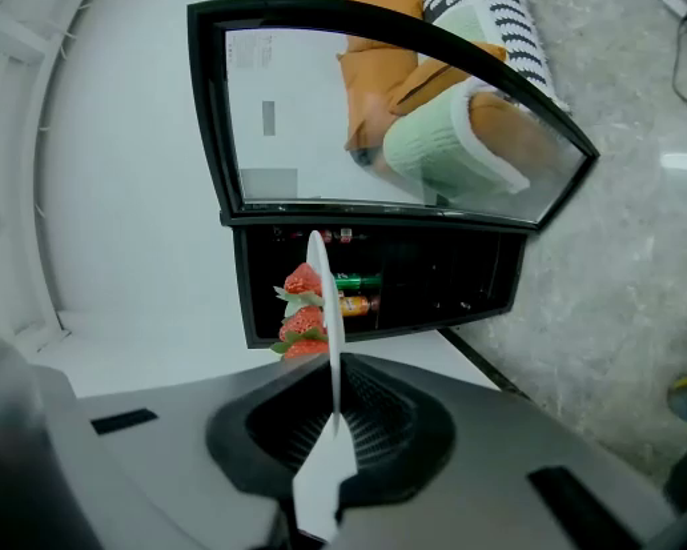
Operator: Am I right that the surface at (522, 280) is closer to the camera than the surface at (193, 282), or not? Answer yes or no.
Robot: yes
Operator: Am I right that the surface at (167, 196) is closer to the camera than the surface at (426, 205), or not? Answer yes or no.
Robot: no
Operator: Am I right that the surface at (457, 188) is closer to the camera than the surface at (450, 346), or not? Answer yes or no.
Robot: yes
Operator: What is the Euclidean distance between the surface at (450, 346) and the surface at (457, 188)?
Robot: 85.8 centimeters
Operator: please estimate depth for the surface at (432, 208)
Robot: 45.7 centimeters
